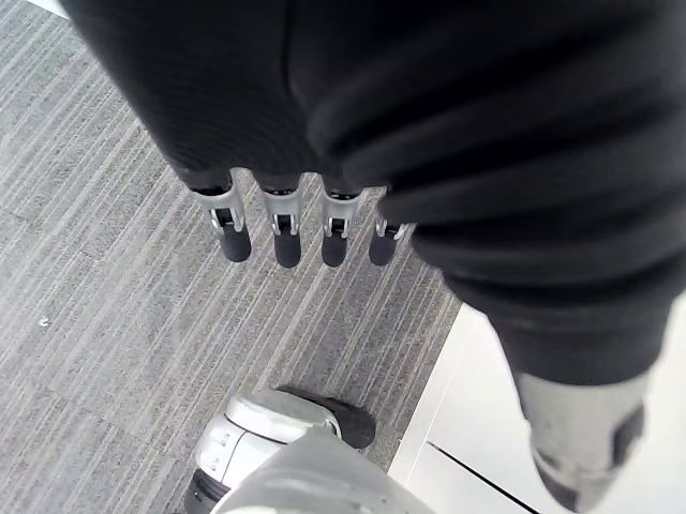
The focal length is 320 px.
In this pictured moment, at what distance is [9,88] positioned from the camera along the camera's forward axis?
2.020ft

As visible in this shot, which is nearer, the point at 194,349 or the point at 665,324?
the point at 665,324

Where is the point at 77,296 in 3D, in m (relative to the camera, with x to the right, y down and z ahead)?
(-0.480, 0.053, 0.567)

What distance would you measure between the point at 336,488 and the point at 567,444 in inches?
5.04

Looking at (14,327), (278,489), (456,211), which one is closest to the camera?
(456,211)

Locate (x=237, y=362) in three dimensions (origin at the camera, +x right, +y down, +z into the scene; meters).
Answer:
(-0.203, 0.169, 0.570)

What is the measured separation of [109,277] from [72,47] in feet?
1.558

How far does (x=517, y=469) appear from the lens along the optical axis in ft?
0.989

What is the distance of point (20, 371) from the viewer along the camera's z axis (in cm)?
53.7

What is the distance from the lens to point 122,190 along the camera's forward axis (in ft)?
1.988

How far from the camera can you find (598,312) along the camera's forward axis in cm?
6.7

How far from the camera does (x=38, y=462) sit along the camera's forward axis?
517 millimetres

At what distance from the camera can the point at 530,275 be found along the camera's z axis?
0.066 m

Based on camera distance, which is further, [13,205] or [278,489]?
[13,205]

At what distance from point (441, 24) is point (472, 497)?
16.37 inches

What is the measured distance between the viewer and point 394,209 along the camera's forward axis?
0.246ft

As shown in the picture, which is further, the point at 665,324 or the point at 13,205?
the point at 13,205

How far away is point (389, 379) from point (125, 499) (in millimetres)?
469

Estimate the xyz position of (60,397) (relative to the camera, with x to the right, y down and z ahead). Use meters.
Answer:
(-0.485, 0.219, 0.536)

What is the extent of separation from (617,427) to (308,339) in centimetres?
52.9

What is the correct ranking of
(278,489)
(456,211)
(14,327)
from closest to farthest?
(456,211)
(278,489)
(14,327)

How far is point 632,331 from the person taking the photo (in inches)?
2.67

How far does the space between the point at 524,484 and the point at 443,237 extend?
31.7 centimetres
